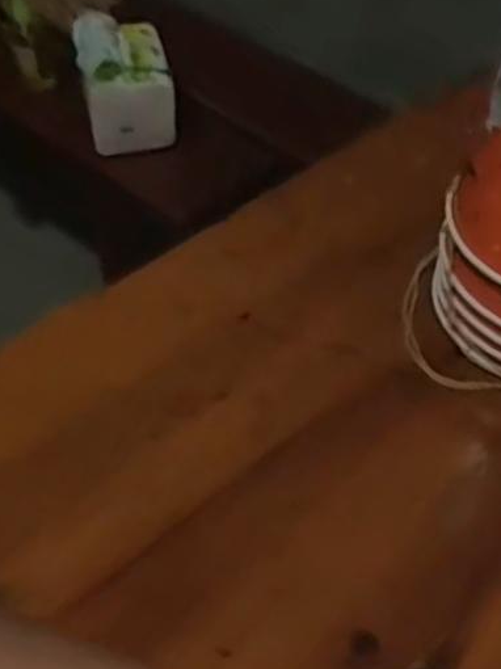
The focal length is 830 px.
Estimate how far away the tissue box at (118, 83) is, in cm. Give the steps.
Edges: (107, 13), (138, 153)
Real size ≈ 16.9 cm
Size in the image = √((138 − 107)² + (153 − 13)²) = 143 px
Distance = focal length × real size ÷ size in the image = 830 × 16.9 ÷ 143 = 98.1 cm
